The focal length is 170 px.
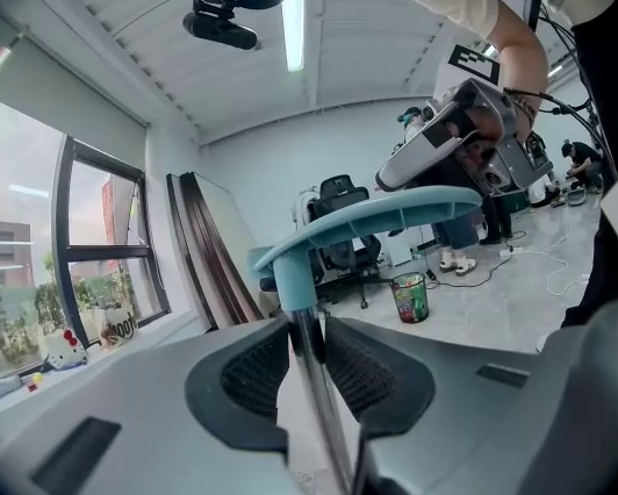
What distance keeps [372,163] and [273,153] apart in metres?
1.71

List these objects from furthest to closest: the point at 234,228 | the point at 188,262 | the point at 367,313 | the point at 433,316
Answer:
the point at 234,228 > the point at 188,262 > the point at 367,313 > the point at 433,316

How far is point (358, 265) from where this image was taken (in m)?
1.61

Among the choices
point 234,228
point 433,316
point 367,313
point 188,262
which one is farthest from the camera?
point 234,228

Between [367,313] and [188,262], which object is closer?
[367,313]

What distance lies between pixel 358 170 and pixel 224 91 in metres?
2.44

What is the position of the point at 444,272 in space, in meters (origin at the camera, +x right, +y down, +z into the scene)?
(1.391, 0.277, 1.549)

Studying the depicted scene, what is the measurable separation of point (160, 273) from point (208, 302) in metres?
0.65

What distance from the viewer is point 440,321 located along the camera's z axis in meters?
0.94

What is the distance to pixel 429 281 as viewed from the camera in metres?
1.50

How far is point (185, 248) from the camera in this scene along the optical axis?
5.668 ft

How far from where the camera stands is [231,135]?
2730 mm

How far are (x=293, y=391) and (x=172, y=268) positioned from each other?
5.600 ft

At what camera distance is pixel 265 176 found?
276.9 cm

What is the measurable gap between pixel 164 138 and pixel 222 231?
61.72 inches

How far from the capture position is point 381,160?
270.0 centimetres

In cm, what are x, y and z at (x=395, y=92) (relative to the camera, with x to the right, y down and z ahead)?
(175.3, -308.7, 255.1)

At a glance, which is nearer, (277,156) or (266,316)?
(266,316)

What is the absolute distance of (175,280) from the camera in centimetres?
164.4

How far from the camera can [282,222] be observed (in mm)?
2790

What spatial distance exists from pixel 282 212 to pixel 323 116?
1933 millimetres

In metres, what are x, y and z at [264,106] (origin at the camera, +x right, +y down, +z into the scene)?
(-0.775, -2.415, 2.433)
